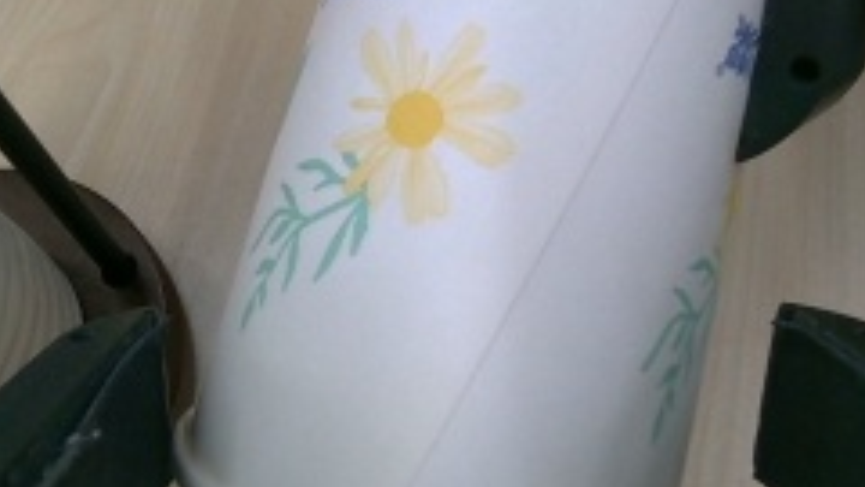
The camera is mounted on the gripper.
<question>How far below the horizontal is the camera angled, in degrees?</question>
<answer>61°.</answer>
